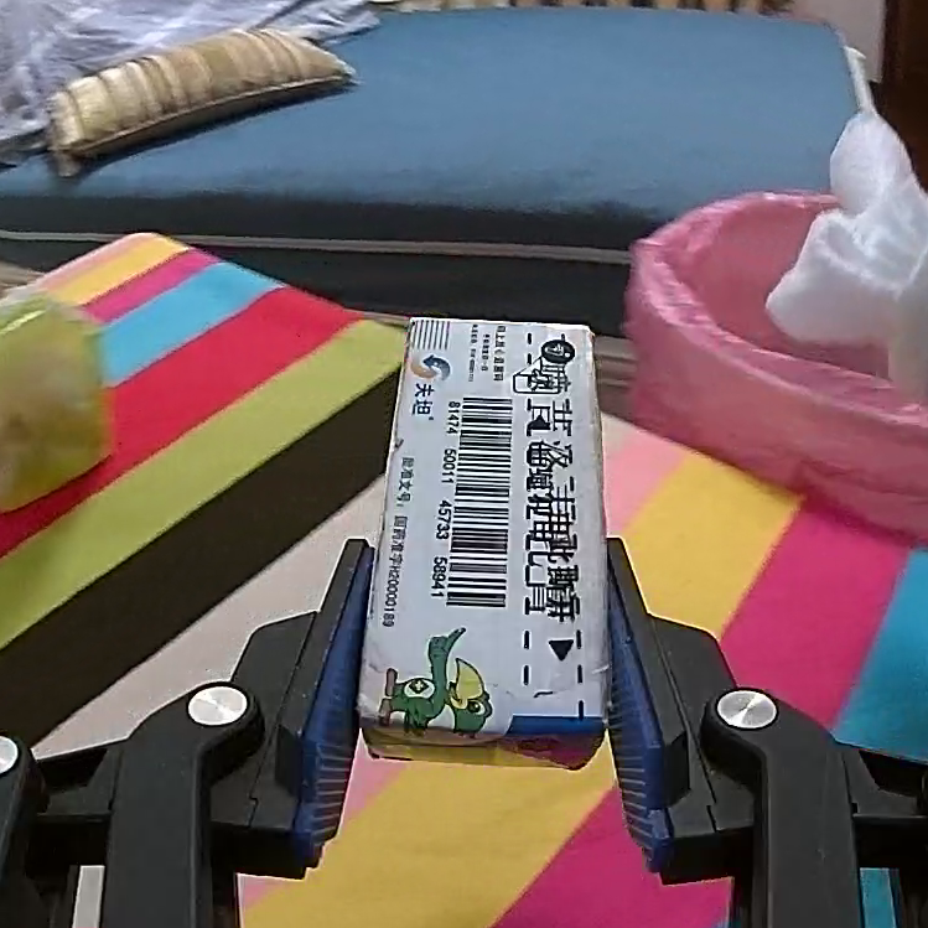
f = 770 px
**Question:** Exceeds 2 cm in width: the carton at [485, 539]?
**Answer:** yep

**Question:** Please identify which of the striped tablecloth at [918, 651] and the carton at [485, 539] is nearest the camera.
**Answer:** the carton

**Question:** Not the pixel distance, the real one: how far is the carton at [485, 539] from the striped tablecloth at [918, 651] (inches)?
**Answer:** 6.4 in

